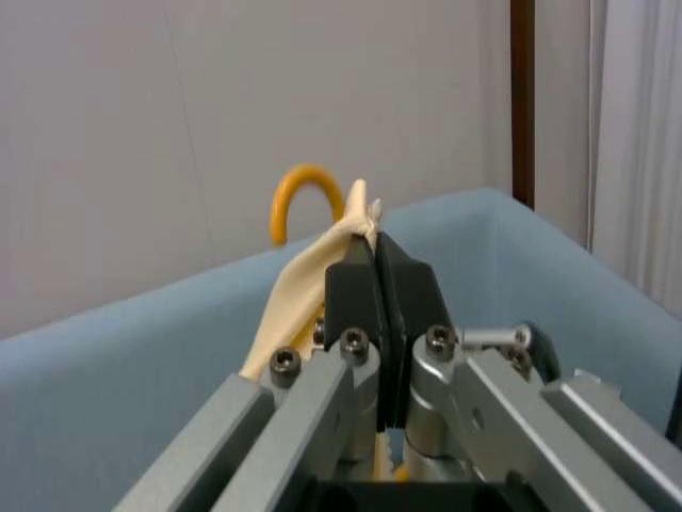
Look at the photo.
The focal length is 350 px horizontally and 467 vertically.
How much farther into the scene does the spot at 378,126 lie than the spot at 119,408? 17.3 centimetres
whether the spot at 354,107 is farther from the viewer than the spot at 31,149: yes
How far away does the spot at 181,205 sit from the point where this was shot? 63.0 centimetres
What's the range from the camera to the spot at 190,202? 63.6 centimetres
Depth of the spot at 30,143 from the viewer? 51.7 centimetres
